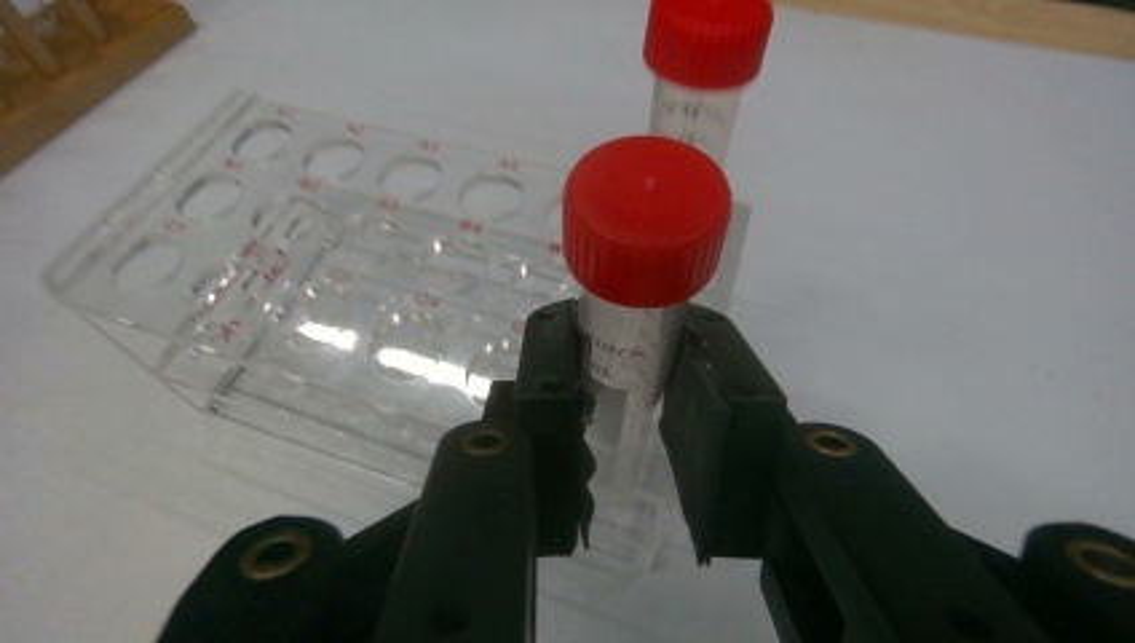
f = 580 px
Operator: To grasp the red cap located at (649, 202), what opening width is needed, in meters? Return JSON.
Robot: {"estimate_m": 0.016}
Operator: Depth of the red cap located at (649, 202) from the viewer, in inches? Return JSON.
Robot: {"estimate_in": 2.2}
